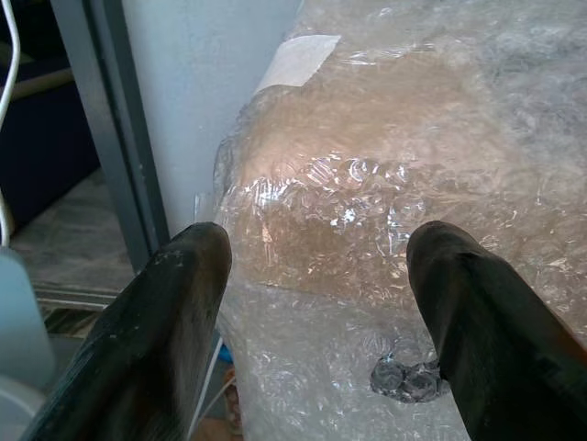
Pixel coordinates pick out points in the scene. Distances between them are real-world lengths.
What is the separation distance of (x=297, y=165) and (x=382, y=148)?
26 millimetres

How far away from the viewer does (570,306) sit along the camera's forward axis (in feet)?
0.344

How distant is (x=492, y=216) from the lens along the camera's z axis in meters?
0.105

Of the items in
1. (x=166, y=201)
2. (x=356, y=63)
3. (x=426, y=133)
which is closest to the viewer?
(x=426, y=133)

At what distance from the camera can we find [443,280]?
0.087 meters

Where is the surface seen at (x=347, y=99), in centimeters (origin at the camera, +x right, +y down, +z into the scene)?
(1.7, -4.1, 12.8)

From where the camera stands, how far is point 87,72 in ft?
1.963

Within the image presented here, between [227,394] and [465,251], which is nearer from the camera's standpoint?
[465,251]

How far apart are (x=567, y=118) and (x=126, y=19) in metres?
0.676

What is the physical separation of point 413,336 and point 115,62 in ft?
2.147

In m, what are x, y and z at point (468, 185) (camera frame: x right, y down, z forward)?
(0.048, -0.010, 0.105)

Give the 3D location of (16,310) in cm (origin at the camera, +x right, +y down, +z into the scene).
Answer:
(-27.9, 8.9, 37.0)

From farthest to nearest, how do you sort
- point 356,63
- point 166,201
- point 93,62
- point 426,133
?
point 166,201 > point 93,62 > point 356,63 > point 426,133

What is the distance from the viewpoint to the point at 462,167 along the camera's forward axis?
0.349 ft

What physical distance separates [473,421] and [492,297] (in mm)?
25

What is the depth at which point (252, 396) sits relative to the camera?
0.175 meters

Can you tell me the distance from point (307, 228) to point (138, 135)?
25.96 inches

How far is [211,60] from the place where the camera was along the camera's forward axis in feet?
2.051

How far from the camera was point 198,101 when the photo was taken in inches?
26.45

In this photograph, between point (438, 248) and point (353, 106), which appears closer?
point (438, 248)

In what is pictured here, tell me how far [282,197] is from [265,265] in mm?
25

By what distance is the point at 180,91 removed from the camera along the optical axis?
0.666 metres
